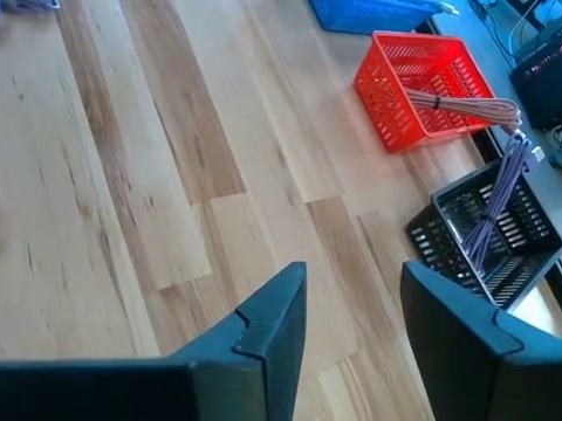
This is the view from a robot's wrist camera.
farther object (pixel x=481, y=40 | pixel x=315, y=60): pixel x=481, y=40
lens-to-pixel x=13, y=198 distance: 22.4cm
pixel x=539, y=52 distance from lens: 236.2cm
